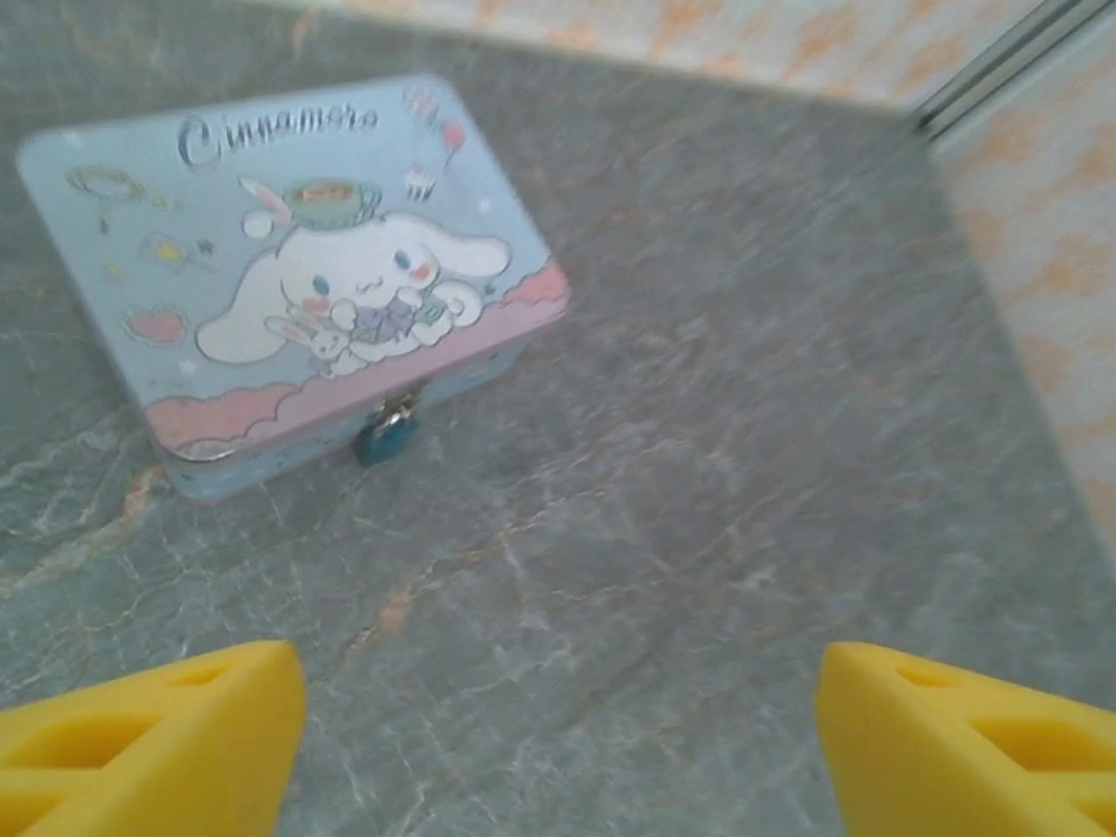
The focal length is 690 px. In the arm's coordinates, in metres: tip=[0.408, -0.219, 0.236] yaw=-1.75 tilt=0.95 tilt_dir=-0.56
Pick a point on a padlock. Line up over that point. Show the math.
Padlock: at (384, 433)
Spot straight below the gripper: (314, 702)
Offset right in the image ≈ 0.010 m
Offset up in the image ≈ 0.106 m
Image right, in the arm's axes = (cos(yaw), sin(yaw)) = (cos(-1.75), sin(-1.75)) = (-0.178, -0.984)
Image up, in the arm's axes = (-sin(yaw), cos(yaw)) = (0.984, -0.178)
Move = offset right × image right + offset up × image up = 0.010 × (-0.178, -0.984) + 0.106 × (0.984, -0.178) = (0.103, -0.029) m
Goal = tip + move = (0.408, -0.219) + (0.103, -0.029) = (0.511, -0.248) m
Length of the move = √(0.103² + (-0.029)²) = 0.107 m
Lined up before moving (within 0.02 m)? 0.107 ≥ 0.02, so no
